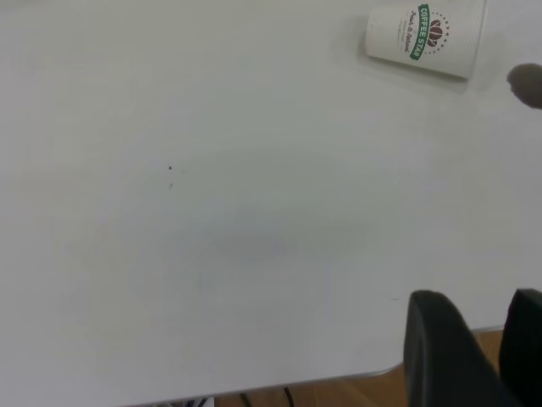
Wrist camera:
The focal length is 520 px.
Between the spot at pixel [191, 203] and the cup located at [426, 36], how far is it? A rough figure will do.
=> approx 30 cm
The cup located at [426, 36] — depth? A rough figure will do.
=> It's 55 cm away.
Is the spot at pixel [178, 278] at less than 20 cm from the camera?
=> No
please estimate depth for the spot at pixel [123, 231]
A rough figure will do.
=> It's about 53 cm away.
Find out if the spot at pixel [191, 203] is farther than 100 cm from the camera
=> No
